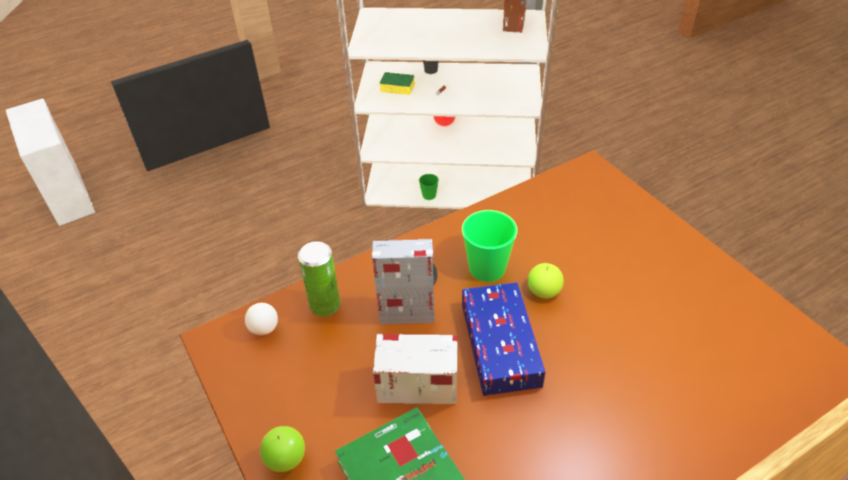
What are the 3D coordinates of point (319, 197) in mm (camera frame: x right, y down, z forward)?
(-398, -162, 2653)

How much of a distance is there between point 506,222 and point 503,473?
424 millimetres

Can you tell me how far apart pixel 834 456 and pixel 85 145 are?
2874mm

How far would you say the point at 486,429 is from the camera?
1.021m

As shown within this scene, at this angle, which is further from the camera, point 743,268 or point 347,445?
point 743,268

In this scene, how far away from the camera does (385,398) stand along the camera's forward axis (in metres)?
1.047

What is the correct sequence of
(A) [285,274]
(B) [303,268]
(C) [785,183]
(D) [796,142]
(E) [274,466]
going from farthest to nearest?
(D) [796,142]
(C) [785,183]
(A) [285,274]
(B) [303,268]
(E) [274,466]

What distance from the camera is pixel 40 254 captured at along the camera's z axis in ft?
8.135

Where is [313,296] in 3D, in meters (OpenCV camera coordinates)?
(-0.180, 0.092, 1.137)

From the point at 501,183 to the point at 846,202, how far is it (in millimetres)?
1259

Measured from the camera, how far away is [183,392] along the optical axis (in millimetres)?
2060

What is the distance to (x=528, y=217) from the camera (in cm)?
133.4

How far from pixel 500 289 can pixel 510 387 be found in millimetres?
173

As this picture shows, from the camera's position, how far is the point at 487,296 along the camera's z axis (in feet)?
3.750

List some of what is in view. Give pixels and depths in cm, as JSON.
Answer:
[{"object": "cup", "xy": [488, 235], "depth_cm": 123.5}, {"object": "box", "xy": [416, 369], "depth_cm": 100.0}]

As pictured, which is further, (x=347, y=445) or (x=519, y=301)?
(x=519, y=301)

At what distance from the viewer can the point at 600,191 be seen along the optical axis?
1380 millimetres

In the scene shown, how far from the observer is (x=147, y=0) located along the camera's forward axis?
3.840 m
